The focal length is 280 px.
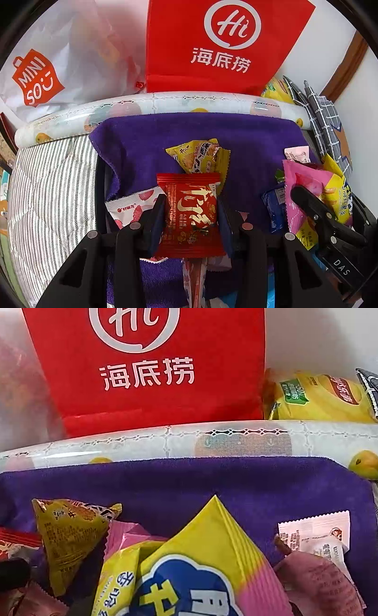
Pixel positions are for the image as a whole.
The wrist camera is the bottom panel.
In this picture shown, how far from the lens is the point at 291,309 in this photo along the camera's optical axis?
1.014 ft

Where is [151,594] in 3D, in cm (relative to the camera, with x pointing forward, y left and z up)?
(7.4, 1.1, -3.8)

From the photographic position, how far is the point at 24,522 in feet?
0.78

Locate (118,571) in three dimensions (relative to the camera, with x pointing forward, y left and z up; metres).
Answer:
(0.082, 0.023, -0.034)

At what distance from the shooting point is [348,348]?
32.5 cm

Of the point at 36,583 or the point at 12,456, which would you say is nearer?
the point at 36,583

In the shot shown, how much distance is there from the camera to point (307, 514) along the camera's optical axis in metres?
0.20

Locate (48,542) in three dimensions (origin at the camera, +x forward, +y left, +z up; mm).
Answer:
(163, 93, -50)

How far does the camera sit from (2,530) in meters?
0.16

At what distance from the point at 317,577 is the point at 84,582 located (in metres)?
0.16

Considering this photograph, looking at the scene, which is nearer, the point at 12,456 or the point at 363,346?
the point at 12,456

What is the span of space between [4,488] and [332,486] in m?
0.31

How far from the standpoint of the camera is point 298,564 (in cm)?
9.9

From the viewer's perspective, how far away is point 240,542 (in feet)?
0.29

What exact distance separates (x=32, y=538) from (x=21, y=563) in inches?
0.97

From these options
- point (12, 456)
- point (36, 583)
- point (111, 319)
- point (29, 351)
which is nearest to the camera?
point (36, 583)

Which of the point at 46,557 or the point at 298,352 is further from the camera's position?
the point at 298,352

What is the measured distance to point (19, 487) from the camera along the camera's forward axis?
0.25 m

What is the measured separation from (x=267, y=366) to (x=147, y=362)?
0.18 meters

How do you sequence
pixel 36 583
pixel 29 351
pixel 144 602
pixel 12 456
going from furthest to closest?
pixel 29 351 > pixel 12 456 > pixel 36 583 > pixel 144 602

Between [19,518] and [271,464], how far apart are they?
0.25 m

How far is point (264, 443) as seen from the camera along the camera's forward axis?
0.23 meters

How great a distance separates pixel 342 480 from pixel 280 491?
0.05 m
